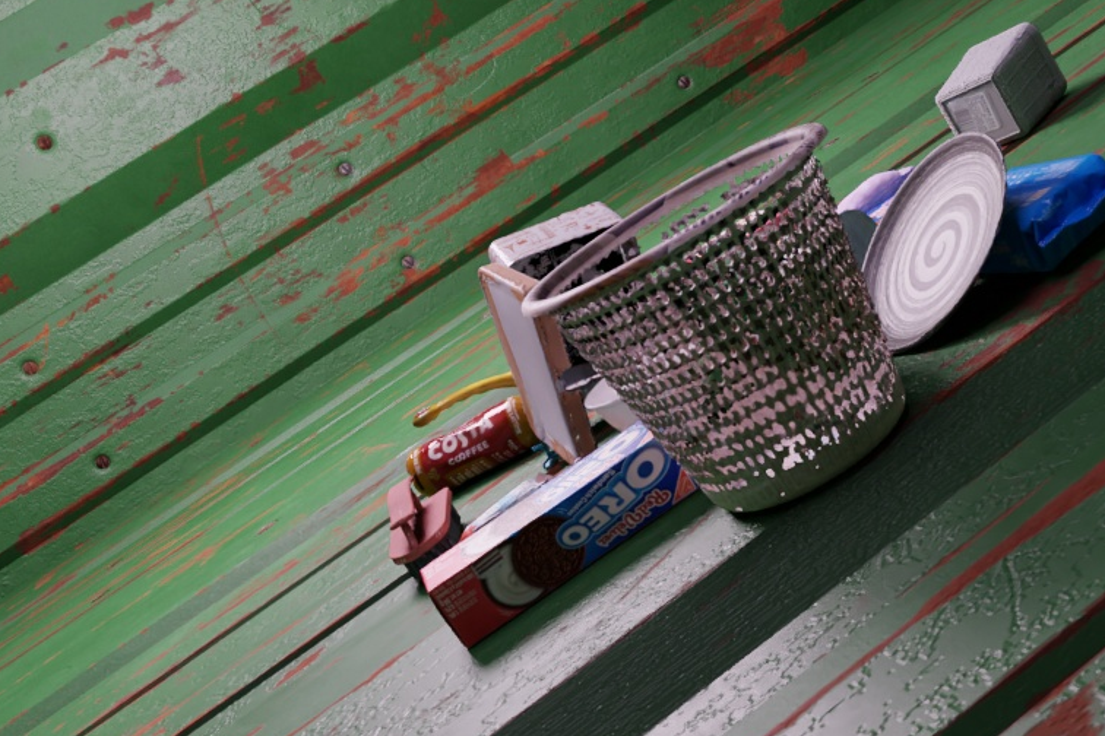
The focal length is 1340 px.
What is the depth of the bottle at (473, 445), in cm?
138.2
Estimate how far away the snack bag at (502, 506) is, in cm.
115.2
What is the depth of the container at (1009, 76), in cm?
141.2
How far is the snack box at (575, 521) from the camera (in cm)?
97.8
